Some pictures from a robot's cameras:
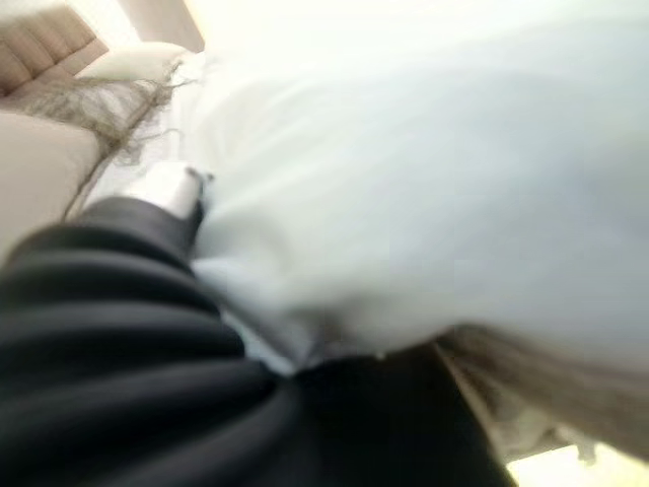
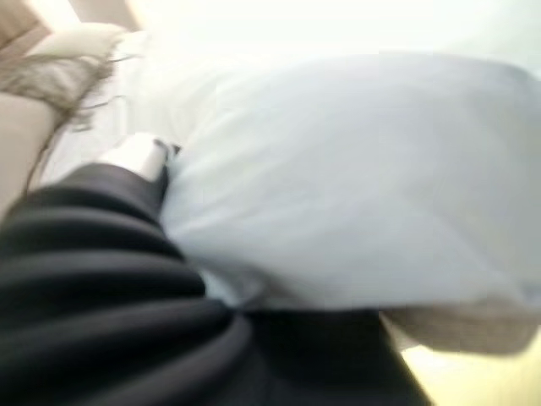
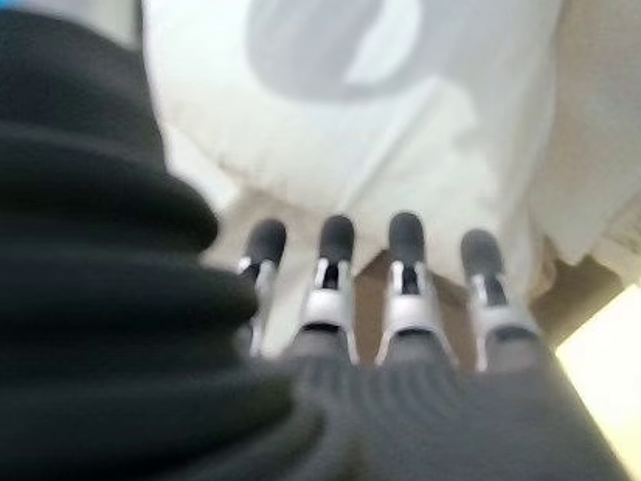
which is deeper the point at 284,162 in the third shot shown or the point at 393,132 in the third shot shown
the point at 284,162 in the third shot shown
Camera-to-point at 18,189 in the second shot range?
0.58 m
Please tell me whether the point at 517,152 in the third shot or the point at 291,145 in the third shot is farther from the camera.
the point at 291,145 in the third shot
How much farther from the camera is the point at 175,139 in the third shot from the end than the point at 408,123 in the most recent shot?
0.51 m
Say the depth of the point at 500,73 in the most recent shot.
0.31 m
